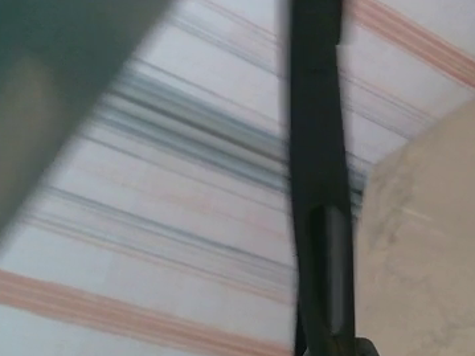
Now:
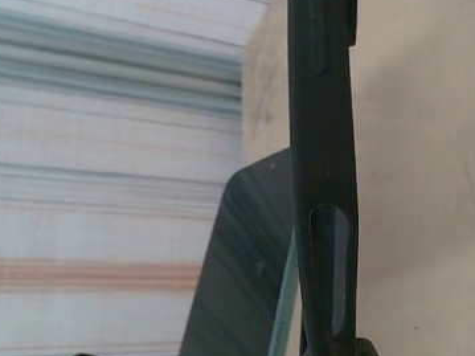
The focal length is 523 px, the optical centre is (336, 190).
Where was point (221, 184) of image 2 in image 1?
hidden
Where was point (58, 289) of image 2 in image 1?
[170, 344]
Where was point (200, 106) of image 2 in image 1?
hidden
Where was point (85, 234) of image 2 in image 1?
[202, 299]
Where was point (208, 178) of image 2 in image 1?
hidden
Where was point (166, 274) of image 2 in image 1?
[260, 351]
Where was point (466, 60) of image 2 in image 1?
out of view
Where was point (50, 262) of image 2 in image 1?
[169, 318]
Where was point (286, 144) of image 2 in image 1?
[409, 272]
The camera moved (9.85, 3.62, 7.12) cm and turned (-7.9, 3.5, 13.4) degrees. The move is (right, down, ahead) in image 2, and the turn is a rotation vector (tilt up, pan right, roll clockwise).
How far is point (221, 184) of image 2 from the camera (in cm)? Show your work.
Same point in image 1: hidden, so can't triangulate
Depth by eye ~ 65.8 cm
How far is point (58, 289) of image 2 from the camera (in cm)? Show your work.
Same point in image 1: (170, 344)
Lens distortion: small
With the camera's turn undone = (170, 344) rotated by (7.9, -3.5, -13.4) degrees = (173, 308)
Shift in x = 173 - 58 = 115 px
Pixels from centre = 173 - 336 = -163 px
Depth = (focal length * move right - pixels from centre * move ahead) / shift = (523 * 9.85 - (-163) * 7.12) / 115 = (5151.55 - (-1160.56)) / 115 = 6312.11 / 115 = 54.9 cm
